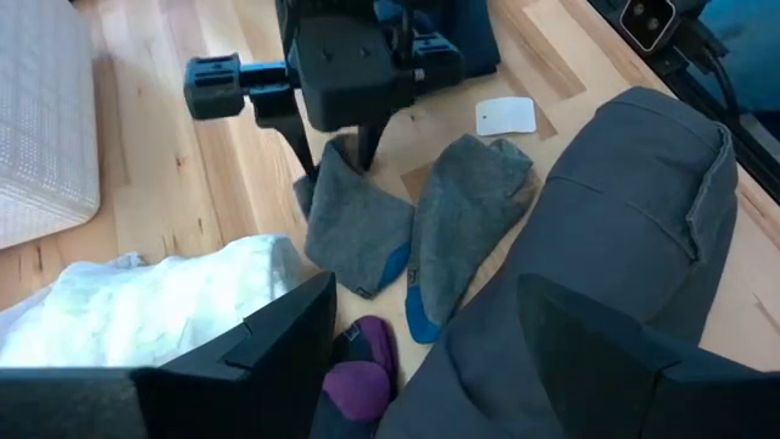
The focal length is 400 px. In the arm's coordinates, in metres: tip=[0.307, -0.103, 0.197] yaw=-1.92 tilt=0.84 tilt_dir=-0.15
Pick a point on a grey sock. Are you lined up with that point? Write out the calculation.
Grey sock: pixel (352, 220)
Where the gripper would land, going straight down: (462, 359)
Offset right in the image ≈ -0.075 m
Offset up in the image ≈ 0.108 m
Image right, in the arm's axes = (cos(yaw), sin(yaw)) = (cos(-1.92), sin(-1.92)) = (-0.342, -0.940)
Image up, in the arm's axes = (-sin(yaw), cos(yaw)) = (0.940, -0.342)
Move = offset right × image right + offset up × image up = -0.075 × (-0.342, -0.940) + 0.108 × (0.940, -0.342) = (0.127, 0.034) m
New position = tip + move = (0.307, -0.103) + (0.127, 0.034) = (0.434, -0.069) m
Distance to move = √(0.127² + 0.034²) = 0.131 m
Lined up (within 0.02 m)? 0.131 ≥ 0.02, so no
